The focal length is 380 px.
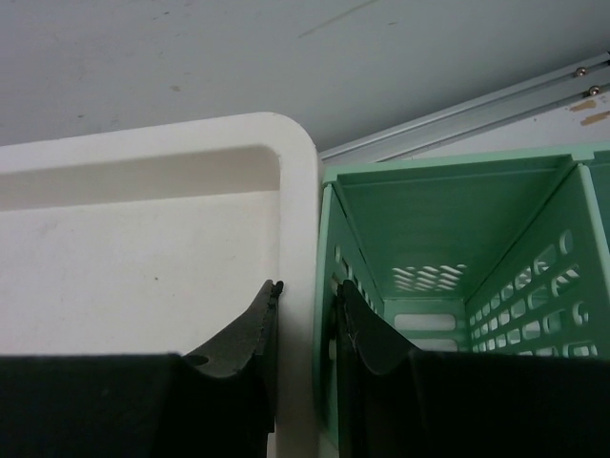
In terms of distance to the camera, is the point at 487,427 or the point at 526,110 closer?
the point at 487,427

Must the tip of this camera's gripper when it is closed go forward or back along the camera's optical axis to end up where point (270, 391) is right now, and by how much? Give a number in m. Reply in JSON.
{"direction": "back", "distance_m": 0.049}

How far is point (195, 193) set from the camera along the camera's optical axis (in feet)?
0.604

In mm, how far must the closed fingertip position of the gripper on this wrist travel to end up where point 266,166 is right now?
55

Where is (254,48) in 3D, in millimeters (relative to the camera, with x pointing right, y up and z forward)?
(-51, 171, 347)

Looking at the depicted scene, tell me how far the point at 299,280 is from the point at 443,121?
409 mm

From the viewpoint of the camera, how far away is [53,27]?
0.964ft

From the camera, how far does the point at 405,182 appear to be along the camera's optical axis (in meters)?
0.145

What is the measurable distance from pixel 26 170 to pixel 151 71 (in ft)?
0.686

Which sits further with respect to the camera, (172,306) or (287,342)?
(172,306)

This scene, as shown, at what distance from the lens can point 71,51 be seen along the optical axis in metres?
0.313

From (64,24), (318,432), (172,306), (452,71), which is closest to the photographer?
(318,432)

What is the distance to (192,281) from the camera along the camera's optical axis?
175 millimetres

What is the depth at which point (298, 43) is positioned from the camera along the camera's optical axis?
35.2 cm

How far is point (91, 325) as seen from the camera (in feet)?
0.592

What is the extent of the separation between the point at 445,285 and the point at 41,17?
38.0cm

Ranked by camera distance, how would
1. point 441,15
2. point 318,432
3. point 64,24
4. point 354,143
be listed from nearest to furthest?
point 318,432 → point 64,24 → point 441,15 → point 354,143

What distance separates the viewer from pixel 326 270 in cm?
13.1

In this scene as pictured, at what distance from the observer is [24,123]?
0.368m

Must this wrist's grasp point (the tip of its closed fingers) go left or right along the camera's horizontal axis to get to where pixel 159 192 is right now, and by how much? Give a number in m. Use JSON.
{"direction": "left", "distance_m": 0.072}

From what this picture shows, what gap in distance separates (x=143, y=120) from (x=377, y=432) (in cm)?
41.5

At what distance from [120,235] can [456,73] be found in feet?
1.335

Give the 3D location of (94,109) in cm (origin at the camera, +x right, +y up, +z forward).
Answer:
(-21.5, 12.2, 37.1)

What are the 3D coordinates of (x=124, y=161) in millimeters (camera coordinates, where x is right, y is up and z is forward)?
(-82, 31, 164)

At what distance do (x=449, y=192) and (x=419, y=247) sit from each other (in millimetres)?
73

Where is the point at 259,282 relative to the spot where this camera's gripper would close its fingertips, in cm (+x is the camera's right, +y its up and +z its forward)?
(-2.0, 0.1, 1.8)
